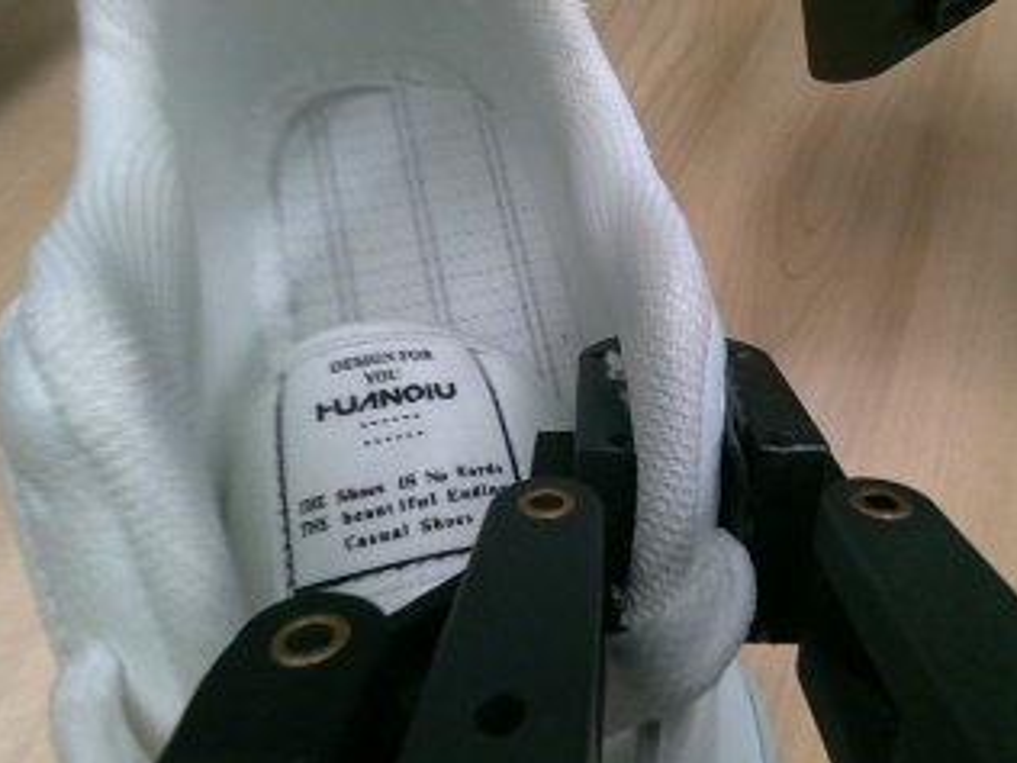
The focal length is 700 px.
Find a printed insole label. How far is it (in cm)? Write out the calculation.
Pixel: (397, 442)
Edge pixels: (280, 470), (517, 447)
Apparent span = √((517 − 280)² + (470 − 447)²) = 238 px
Real span ≈ 3.6 cm
Distance from the camera = focal length × real span ÷ apparent span = 700 × 3.6 ÷ 238 = 10.6 cm
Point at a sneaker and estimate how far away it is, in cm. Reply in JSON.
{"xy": [368, 217], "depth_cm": 14.4}
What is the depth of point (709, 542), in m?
0.082
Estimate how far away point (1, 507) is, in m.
0.136
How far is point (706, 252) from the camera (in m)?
0.217
